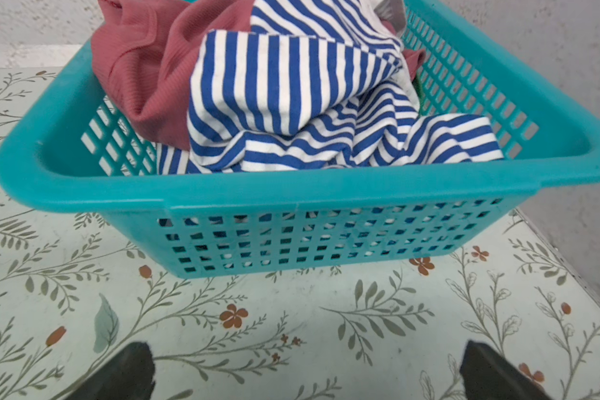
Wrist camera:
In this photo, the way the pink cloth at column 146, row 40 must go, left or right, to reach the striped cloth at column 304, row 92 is right.
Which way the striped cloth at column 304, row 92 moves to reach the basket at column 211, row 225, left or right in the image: left.
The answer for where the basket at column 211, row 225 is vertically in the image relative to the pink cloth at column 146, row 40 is down.
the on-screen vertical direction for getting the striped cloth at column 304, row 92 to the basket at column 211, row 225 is down
